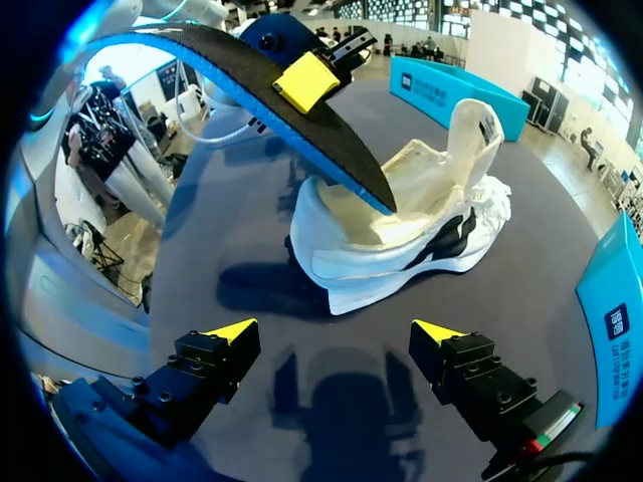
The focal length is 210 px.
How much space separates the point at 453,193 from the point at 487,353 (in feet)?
0.362

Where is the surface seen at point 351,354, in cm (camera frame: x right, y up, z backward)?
(1.5, -10.1, -17.9)

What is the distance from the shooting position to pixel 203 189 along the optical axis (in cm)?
32.8

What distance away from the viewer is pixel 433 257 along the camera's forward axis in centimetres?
18.6

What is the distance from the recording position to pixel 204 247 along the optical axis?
255 mm

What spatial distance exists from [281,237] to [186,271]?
0.146 m

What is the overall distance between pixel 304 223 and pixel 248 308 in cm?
13.5

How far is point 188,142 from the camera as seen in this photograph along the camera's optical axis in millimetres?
2263

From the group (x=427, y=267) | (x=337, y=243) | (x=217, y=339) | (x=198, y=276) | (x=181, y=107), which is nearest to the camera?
(x=217, y=339)

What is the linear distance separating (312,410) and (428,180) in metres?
0.246

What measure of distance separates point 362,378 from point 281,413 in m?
0.085

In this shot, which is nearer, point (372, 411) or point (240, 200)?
point (372, 411)

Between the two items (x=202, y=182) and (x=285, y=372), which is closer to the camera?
(x=285, y=372)

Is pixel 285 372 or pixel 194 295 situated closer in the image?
pixel 285 372

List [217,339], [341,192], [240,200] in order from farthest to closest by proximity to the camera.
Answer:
[240,200]
[341,192]
[217,339]

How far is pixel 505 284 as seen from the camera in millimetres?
200

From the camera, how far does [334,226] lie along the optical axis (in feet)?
0.410

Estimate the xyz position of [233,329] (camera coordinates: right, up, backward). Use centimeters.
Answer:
(-4.5, -3.7, -8.1)

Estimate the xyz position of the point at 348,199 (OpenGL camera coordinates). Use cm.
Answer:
(1.0, 3.6, -15.9)

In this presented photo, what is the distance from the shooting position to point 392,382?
0.161 metres

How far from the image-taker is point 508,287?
0.197m

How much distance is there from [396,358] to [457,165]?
0.191m

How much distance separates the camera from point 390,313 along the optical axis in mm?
199
